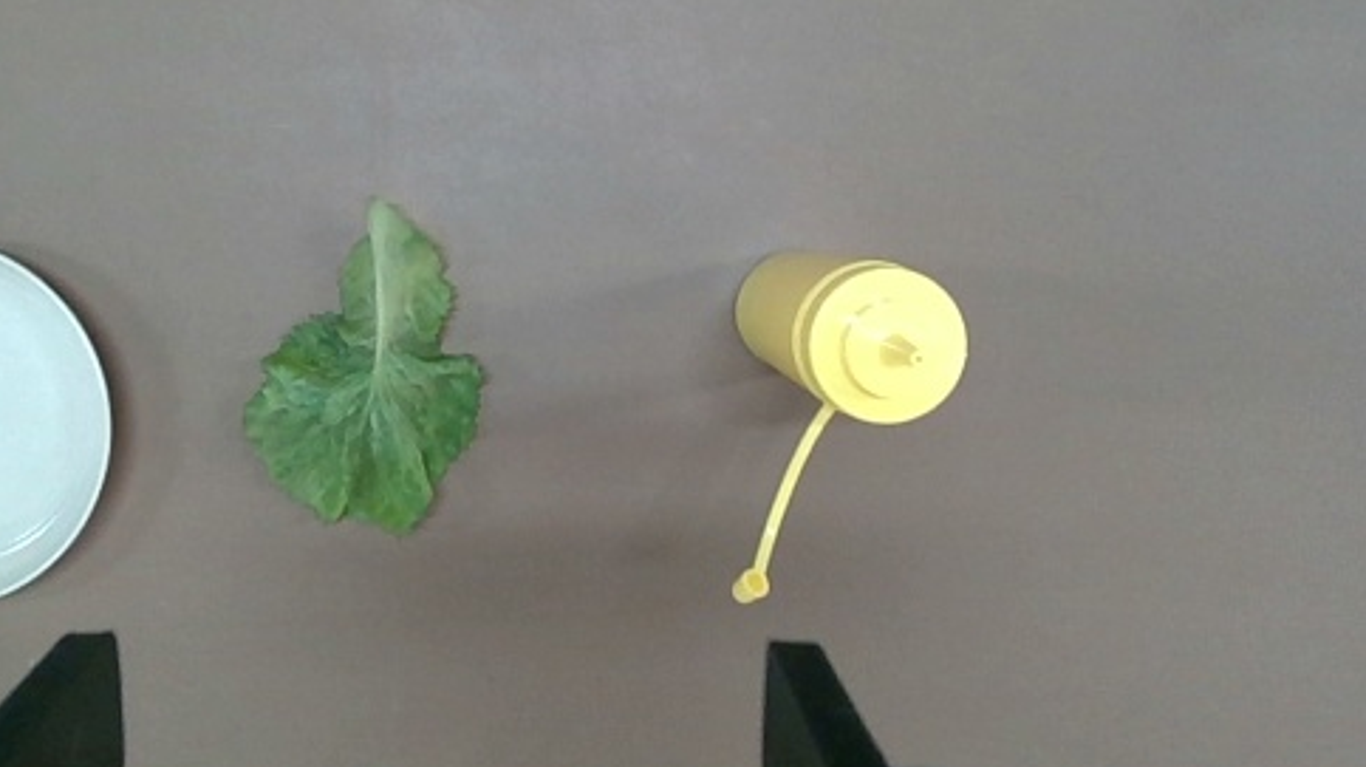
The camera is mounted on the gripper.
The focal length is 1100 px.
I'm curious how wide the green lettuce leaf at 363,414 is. 11.0cm
